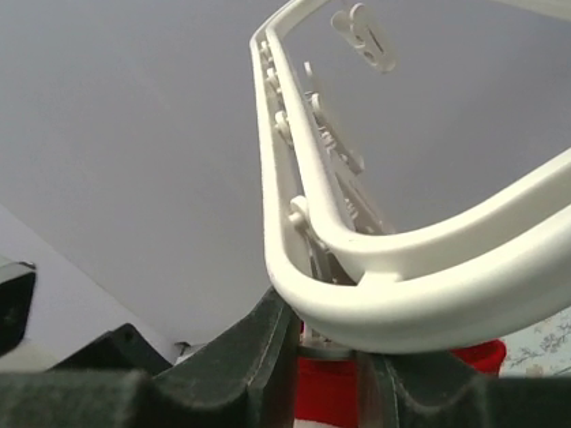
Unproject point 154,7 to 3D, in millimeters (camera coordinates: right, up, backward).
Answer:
(-139, 221, -584)

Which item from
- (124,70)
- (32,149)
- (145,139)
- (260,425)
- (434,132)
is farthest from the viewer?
(32,149)

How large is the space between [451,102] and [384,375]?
20.70 inches

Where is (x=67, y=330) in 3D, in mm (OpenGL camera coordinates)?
(-353, -190, -902)

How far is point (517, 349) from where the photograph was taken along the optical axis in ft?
1.917

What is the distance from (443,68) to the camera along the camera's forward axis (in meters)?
0.537

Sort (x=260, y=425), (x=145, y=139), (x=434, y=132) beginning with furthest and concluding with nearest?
(x=145, y=139) > (x=434, y=132) > (x=260, y=425)

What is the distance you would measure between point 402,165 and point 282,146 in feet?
1.556

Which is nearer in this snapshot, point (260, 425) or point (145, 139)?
point (260, 425)

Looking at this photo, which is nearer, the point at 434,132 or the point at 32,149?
the point at 434,132

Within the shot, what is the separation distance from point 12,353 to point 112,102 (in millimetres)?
482

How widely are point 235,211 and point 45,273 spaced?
363 millimetres

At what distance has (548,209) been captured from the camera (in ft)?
0.288

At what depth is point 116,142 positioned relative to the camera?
2.412ft

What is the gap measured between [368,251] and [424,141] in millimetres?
526

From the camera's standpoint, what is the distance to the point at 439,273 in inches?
3.45

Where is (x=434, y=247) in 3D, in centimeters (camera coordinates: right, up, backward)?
(2.6, -0.6, -9.3)

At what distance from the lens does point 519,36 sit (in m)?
0.494

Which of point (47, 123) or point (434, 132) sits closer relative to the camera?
point (434, 132)

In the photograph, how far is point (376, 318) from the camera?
90mm

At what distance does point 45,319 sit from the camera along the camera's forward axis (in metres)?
0.880

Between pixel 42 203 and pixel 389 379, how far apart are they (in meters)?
0.881

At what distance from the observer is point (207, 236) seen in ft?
2.674
